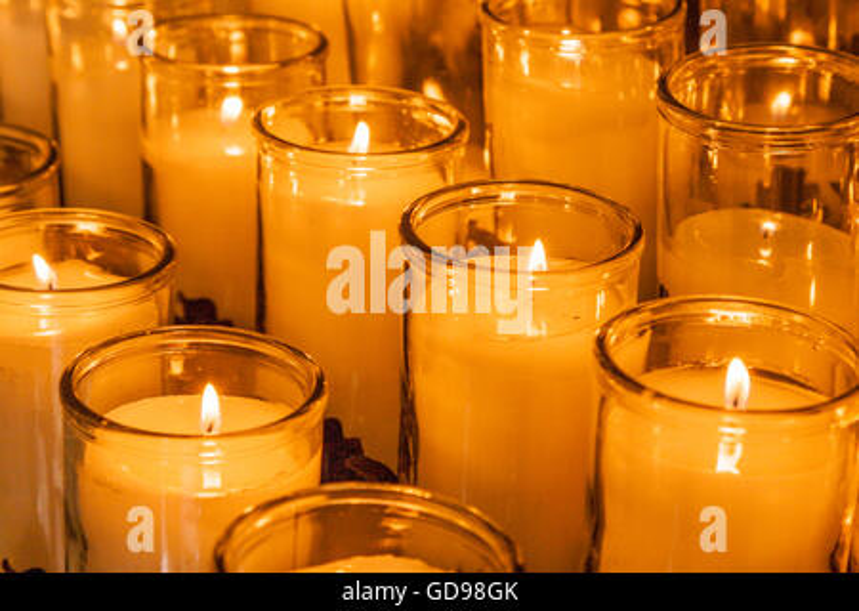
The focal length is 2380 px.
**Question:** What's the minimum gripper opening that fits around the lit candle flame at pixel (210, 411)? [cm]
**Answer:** It measures about 0.5 cm.

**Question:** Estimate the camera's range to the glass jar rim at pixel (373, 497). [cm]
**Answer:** Estimated at 55.2 cm.

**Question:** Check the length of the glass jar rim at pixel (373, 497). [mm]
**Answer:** I'd guess 65 mm.

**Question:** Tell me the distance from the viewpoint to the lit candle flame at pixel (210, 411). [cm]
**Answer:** Close to 61.8 cm.

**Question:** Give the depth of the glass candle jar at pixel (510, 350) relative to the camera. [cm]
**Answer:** 61.0 cm, roughly.

